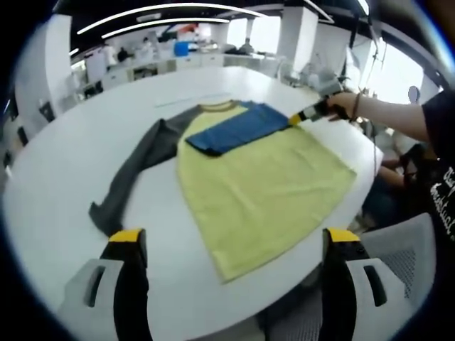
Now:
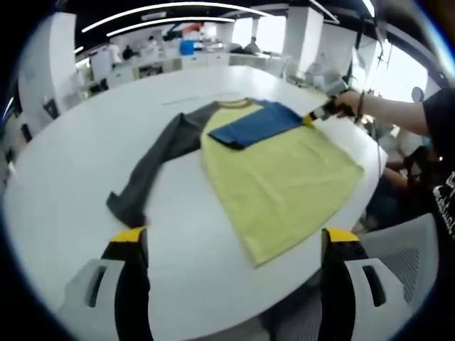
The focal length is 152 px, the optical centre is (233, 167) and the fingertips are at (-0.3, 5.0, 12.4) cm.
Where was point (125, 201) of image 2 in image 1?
[105, 211]
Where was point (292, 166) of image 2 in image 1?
[276, 171]
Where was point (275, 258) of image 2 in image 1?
[246, 274]
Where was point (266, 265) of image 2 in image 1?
[236, 281]
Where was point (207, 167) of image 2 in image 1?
[181, 176]
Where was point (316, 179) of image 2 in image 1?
[302, 184]
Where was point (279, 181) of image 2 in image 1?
[258, 190]
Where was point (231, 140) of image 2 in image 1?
[207, 146]
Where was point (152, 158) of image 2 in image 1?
[129, 168]
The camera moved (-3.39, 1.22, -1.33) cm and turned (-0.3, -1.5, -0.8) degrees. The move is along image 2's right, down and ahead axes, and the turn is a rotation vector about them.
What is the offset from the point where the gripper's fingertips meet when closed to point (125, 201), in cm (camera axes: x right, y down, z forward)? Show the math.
Same point in image 1: (105, 211)
Lens distortion: too large to triangulate
Depth by eye ≈ 19.3 cm
Right of the camera ≈ -17.3 cm
Down from the camera ≈ 5.5 cm
From the fingertips = (right, down, depth) - fingertips = (-17.3, 5.5, 19.3) - (-0.3, 5.0, 12.4) = (-17.0, 0.5, 6.9) cm
If I closed now, would that point be between the fingertips? no
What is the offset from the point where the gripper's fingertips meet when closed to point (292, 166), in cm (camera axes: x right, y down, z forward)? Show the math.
Same point in image 1: (276, 171)
Lens distortion: too large to triangulate
Depth by eye ≈ 28.3 cm
Right of the camera ≈ 11.6 cm
Down from the camera ≈ -0.1 cm
From the fingertips = (right, down, depth) - fingertips = (11.6, -0.1, 28.3) - (-0.3, 5.0, 12.4) = (11.9, -5.1, 15.9) cm
If I closed now, would that point be between the fingertips? no
